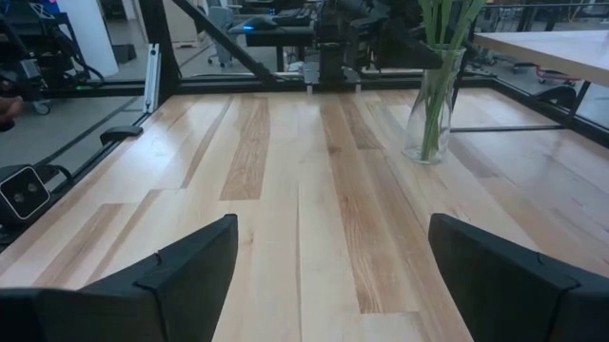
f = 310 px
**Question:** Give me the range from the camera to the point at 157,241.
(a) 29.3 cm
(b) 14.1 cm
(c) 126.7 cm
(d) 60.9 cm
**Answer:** a

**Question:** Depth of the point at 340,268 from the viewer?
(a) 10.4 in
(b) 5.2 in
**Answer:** a

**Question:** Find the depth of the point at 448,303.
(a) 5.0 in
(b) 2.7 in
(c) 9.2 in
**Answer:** c

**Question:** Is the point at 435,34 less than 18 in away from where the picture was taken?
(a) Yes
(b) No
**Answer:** a

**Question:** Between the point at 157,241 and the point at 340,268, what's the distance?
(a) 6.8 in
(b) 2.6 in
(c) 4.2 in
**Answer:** a

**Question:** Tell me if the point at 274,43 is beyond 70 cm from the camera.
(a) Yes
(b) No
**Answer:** a

